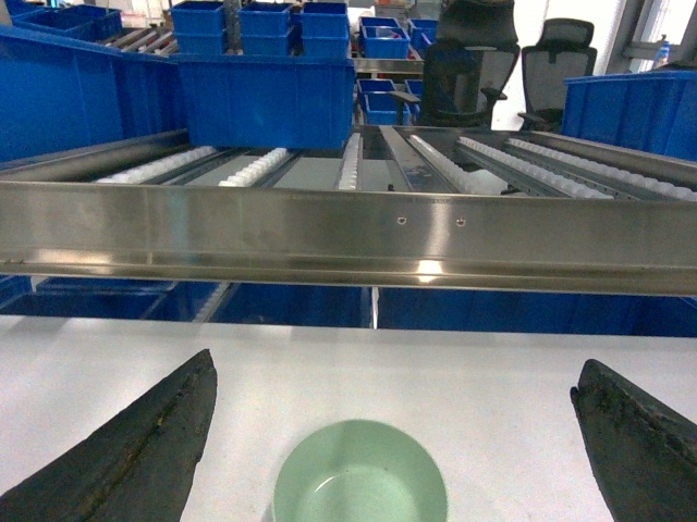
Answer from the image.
In the gripper's own frame, what's the up/down move from the current aim to the green bowl?
0.256m down
Along the approach axis only, how far from the fingertips to the green bowl?
Approximately 0.143m
If I wanted my jaws lined up with the green bowl, how far would I slide sideways?
0.010m to the left
